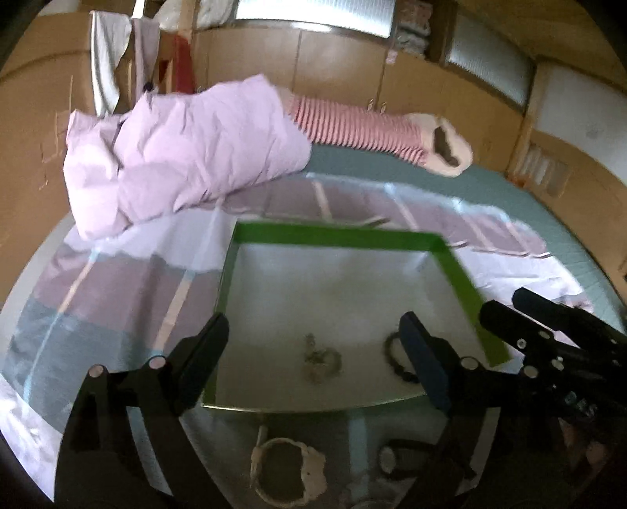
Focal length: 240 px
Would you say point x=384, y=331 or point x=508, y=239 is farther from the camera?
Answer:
point x=508, y=239
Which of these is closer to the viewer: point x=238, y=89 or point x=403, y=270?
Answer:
point x=403, y=270
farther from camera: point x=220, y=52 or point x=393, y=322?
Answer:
point x=220, y=52
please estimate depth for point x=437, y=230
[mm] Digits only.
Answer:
450
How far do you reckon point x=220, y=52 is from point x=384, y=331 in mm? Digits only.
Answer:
1116
